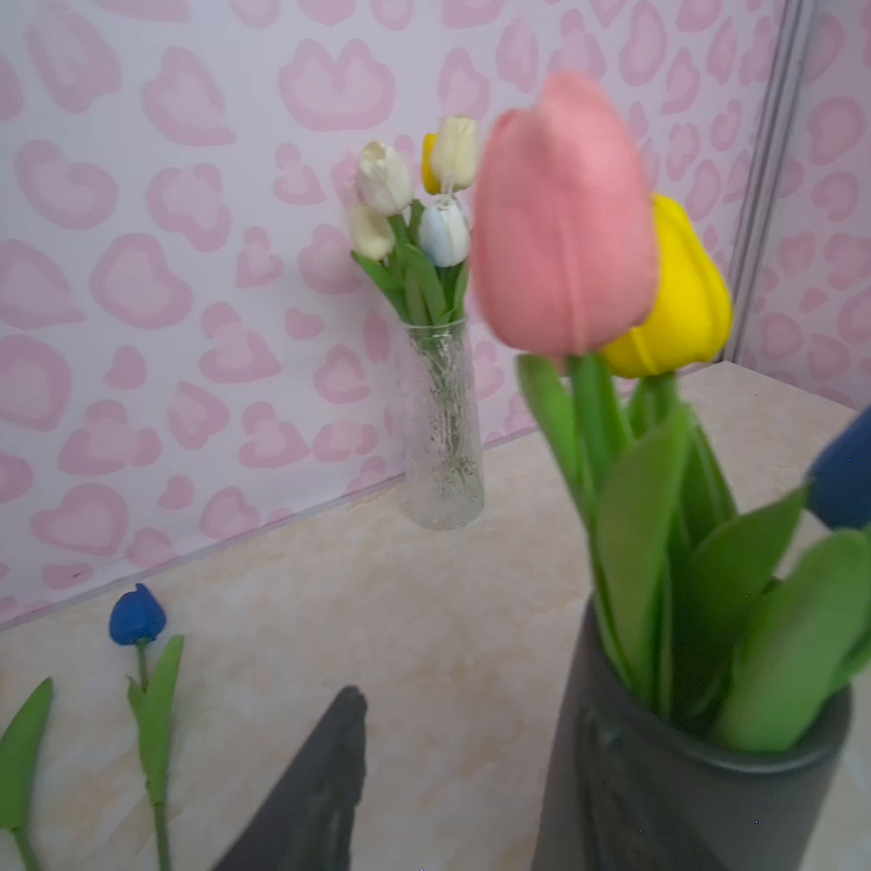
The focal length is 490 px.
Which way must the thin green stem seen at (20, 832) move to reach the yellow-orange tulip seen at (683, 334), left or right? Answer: Right.
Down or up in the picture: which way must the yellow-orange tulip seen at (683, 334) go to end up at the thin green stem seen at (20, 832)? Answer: Down.
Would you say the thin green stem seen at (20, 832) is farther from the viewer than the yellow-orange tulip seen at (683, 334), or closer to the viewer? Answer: Farther.
